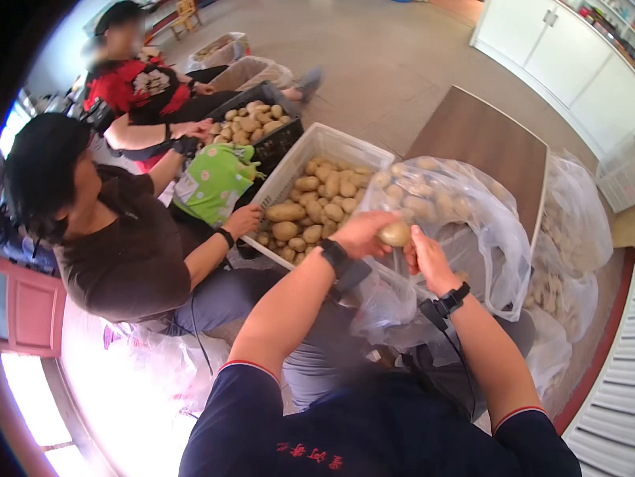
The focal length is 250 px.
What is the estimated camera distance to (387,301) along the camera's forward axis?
51.9cm

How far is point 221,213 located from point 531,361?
3.961ft

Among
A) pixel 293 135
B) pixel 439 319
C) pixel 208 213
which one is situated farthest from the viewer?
pixel 293 135

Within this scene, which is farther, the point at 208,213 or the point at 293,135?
the point at 293,135

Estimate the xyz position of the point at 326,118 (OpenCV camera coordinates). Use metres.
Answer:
(0.029, -0.641, 1.201)

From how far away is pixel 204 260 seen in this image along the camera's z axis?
553mm

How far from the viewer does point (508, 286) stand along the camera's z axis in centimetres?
50.3

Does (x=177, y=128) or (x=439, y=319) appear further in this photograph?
(x=177, y=128)

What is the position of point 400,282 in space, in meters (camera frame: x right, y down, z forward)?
(0.212, 0.113, 0.597)

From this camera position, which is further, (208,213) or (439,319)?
(208,213)

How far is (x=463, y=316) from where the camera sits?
0.356 metres

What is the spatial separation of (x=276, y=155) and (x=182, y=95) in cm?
55.6

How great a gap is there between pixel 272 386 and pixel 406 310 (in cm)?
40.4

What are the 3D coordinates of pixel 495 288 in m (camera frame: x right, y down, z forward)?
(0.493, 0.137, 0.539)

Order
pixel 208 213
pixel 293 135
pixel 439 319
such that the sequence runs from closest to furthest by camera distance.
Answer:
1. pixel 439 319
2. pixel 208 213
3. pixel 293 135

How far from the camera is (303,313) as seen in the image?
1.219 feet

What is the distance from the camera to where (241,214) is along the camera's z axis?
0.690 m

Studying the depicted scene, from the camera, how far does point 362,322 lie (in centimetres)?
51.6

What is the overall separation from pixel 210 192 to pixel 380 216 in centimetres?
50.5

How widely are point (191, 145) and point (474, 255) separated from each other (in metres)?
0.911

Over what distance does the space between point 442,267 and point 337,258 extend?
19.2 centimetres

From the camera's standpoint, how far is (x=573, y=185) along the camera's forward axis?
0.683 metres

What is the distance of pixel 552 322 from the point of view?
1.857 feet
